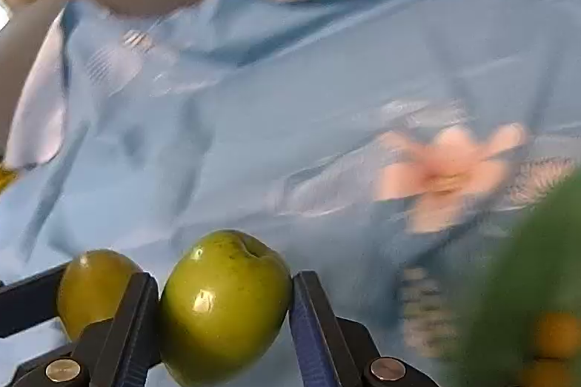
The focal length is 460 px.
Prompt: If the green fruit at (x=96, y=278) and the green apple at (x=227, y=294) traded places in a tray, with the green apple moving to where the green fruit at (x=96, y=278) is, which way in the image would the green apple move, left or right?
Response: Left

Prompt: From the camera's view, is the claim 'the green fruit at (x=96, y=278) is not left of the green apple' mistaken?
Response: Yes

